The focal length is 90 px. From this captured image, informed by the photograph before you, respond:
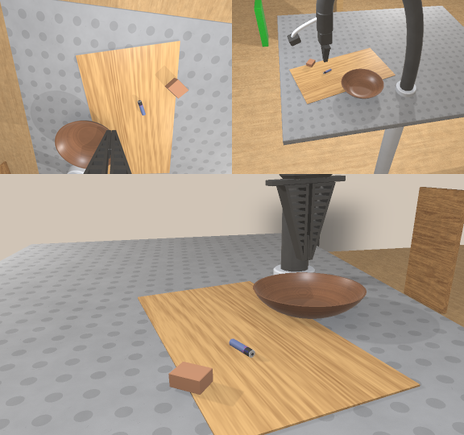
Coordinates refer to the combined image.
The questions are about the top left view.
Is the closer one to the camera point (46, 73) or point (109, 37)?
point (109, 37)

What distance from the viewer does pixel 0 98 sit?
1375 millimetres

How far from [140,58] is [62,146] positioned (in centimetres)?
33.8

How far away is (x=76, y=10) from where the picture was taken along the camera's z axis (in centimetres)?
19.8

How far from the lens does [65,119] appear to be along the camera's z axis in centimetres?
29.2

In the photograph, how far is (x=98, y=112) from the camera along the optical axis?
27.6cm

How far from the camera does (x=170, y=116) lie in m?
0.269

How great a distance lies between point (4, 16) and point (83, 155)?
42.1 cm

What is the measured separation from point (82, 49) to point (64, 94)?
13.3 centimetres

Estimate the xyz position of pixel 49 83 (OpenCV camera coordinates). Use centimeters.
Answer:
(-18.0, -1.0, 25.6)

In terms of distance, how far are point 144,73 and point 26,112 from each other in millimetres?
366

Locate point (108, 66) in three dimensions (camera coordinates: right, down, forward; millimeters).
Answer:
(-18, -51, 231)

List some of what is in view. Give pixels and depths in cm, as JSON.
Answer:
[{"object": "battery", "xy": [141, 107], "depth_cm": 25.2}, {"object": "bowl", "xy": [79, 141], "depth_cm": 31.2}, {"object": "block", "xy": [176, 88], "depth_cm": 22.2}]

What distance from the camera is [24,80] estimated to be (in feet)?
0.842

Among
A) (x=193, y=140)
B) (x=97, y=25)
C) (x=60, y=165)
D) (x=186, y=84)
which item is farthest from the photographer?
(x=60, y=165)

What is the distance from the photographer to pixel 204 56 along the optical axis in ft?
0.709

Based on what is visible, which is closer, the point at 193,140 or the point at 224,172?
the point at 193,140

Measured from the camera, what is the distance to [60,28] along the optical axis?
0.211 m
